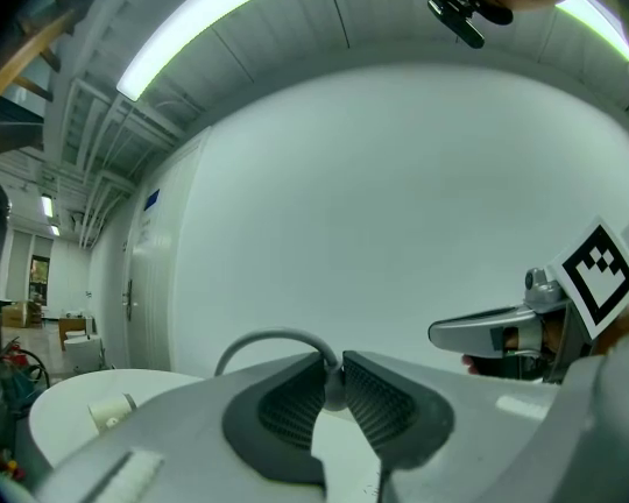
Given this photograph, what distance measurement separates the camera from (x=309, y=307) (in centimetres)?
45.8

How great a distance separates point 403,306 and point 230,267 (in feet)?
1.837

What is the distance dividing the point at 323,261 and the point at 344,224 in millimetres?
117

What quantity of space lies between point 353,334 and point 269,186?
54.4 cm

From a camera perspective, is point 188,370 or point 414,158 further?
point 188,370

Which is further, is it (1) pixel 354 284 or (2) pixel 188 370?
(2) pixel 188 370

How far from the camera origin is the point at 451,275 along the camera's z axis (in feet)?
1.129

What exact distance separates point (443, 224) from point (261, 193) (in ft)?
1.896

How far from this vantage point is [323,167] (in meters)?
0.541

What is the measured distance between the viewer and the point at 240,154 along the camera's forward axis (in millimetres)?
726

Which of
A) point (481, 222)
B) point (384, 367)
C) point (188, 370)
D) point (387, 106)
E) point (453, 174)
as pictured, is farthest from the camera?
point (188, 370)

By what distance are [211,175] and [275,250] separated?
589mm

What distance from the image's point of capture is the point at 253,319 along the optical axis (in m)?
0.515

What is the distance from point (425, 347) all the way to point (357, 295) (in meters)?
0.212

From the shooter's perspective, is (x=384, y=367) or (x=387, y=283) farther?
(x=387, y=283)

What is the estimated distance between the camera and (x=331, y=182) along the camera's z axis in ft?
1.696

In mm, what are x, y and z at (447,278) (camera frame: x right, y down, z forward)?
(314, 61, 346)

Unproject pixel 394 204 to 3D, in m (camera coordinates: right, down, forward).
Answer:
(0.209, -0.128, 0.433)

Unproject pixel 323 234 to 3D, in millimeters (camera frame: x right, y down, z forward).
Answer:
(24, -47, 489)

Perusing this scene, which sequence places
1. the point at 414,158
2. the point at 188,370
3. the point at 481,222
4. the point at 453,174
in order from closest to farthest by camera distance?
the point at 481,222 < the point at 453,174 < the point at 414,158 < the point at 188,370

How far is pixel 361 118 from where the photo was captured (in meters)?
0.536

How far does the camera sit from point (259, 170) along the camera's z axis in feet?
2.127

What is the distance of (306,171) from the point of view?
1.837ft
